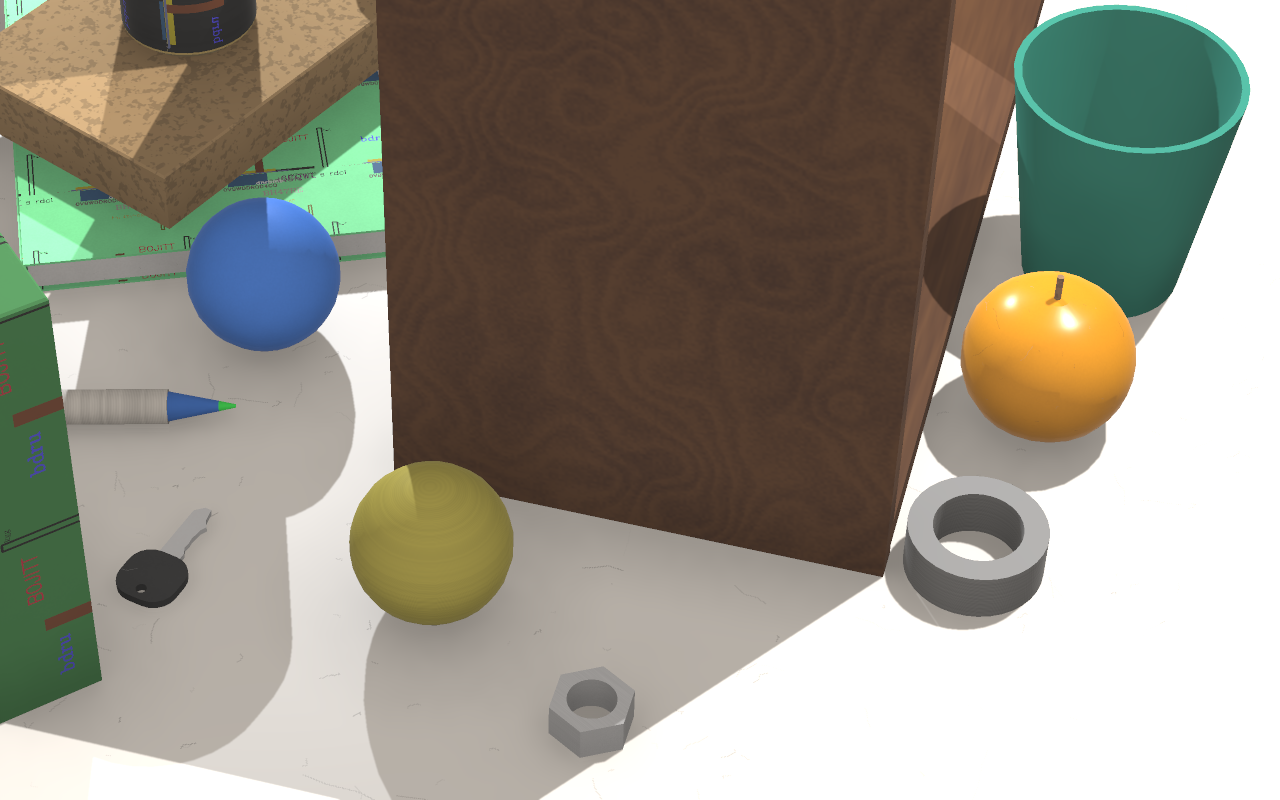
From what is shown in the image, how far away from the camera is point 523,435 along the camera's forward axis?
112.1cm

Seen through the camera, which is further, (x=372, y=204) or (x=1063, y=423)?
(x=372, y=204)

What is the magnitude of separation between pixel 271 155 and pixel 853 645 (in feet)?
1.056

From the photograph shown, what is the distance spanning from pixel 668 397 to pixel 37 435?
0.220 meters

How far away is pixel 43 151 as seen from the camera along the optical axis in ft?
4.084

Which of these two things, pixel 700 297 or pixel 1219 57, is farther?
pixel 1219 57

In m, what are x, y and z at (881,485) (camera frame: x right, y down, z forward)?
(0.082, 0.029, 1.092)

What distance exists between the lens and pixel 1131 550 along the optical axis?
113.6 cm

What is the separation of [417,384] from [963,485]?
0.196 meters

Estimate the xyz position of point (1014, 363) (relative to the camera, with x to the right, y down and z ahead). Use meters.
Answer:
(0.133, -0.013, 1.136)

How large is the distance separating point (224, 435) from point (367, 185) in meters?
0.132

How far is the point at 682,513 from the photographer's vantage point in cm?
112.8

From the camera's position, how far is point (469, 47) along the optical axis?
1.006 metres

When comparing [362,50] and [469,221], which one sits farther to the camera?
[362,50]

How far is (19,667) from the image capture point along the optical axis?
3.453 feet

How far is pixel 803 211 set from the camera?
1.017 meters

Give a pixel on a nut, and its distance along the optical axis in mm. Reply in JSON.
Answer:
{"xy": [591, 694], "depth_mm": 1074}

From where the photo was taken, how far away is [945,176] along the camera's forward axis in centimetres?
126.0

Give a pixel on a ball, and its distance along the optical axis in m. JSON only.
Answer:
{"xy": [263, 274], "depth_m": 1.156}
